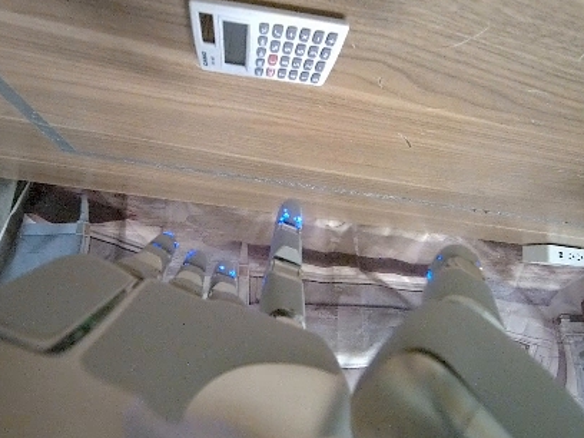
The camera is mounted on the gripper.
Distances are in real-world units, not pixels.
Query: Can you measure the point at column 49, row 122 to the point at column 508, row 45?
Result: Approx. 0.398 metres.
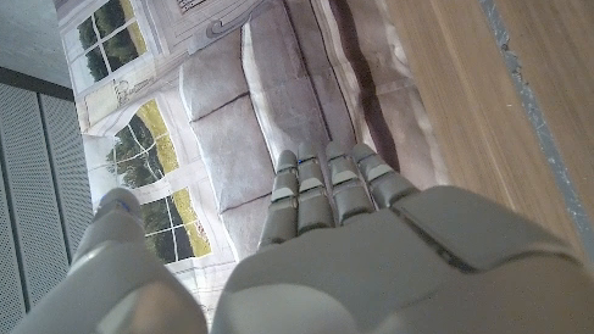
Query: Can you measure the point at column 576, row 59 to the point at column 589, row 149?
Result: Approx. 0.061 metres.
